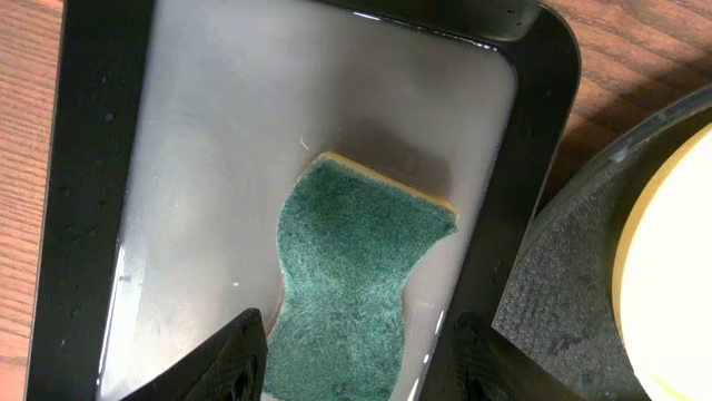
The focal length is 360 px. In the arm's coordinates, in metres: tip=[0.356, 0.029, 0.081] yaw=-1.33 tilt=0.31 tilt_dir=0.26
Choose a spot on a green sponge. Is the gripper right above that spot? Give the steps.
Green sponge: at (359, 227)
Spot straight below the gripper: (357, 259)
Error right in the image ≈ 0.001 m
Error up in the image ≈ 0.014 m
Image right, in the arm's axes = (cos(yaw), sin(yaw)) = (cos(-1.33), sin(-1.33)) = (0.238, -0.971)
Image up, in the arm's axes = (-sin(yaw), cos(yaw)) = (0.971, 0.238)
Move = error right × image right + error up × image up = 0.001 × (0.238, -0.971) + 0.014 × (0.971, 0.238) = (0.014, 0.002) m
New position = tip + move = (0.356, 0.029) + (0.014, 0.002) = (0.370, 0.031) m
Length of the move = √(0.014² + 0.002²) = 0.014 m
Lined up (within 0.02 m)? 0.014 < 0.02, so yes
